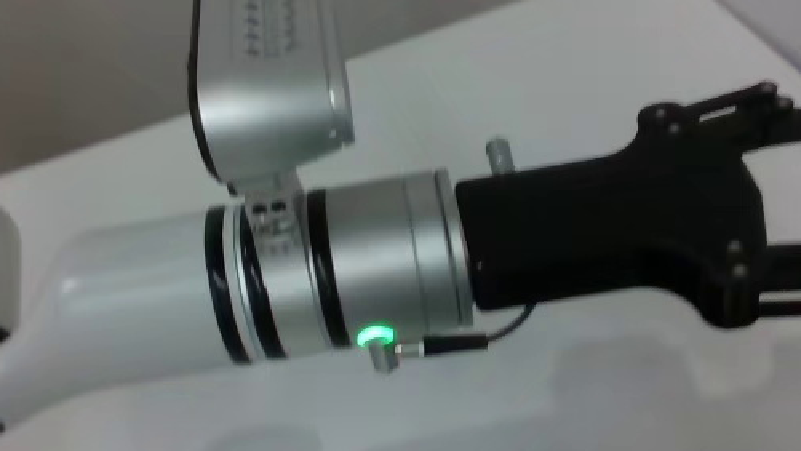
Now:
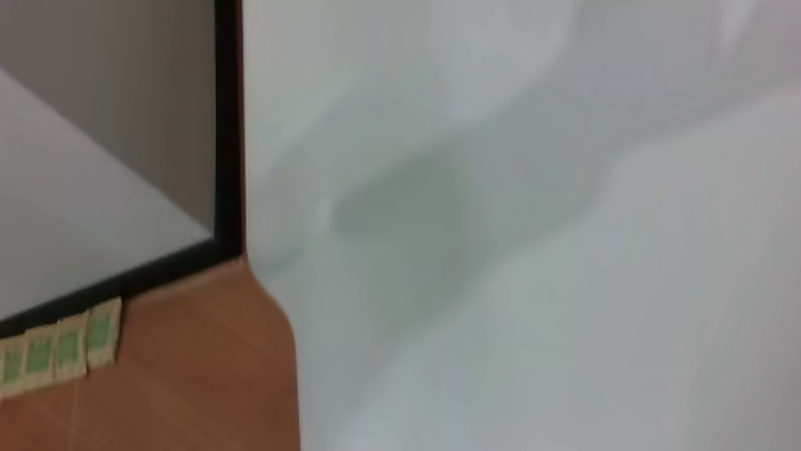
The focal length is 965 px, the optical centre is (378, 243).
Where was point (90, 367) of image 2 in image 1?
out of view
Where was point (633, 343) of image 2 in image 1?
out of view
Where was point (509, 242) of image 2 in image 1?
out of view
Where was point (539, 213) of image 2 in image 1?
out of view
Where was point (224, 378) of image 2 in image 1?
out of view
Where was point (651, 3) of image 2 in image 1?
out of view
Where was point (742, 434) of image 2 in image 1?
out of view
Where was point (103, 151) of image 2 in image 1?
out of view
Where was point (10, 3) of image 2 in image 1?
out of view
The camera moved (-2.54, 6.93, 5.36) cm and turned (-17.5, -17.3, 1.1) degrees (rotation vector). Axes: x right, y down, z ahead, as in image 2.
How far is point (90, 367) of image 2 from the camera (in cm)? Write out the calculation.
Same point in image 1: out of view, so can't triangulate
Depth ~ 155.3 cm
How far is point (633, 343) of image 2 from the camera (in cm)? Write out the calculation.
Same point in image 1: out of view, so can't triangulate
Depth ~ 34.9 cm
